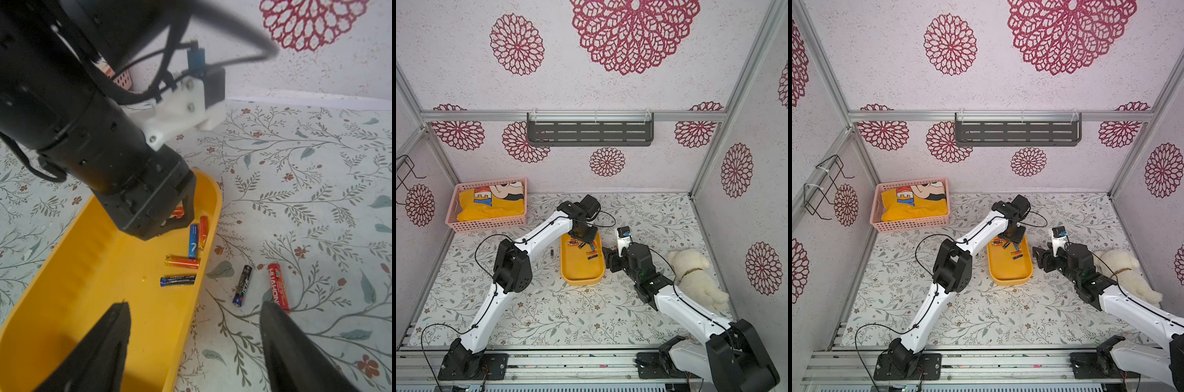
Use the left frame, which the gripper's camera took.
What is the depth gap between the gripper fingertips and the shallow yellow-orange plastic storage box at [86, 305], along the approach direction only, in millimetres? Still 113 millimetres.
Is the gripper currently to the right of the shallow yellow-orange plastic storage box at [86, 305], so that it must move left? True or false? True.
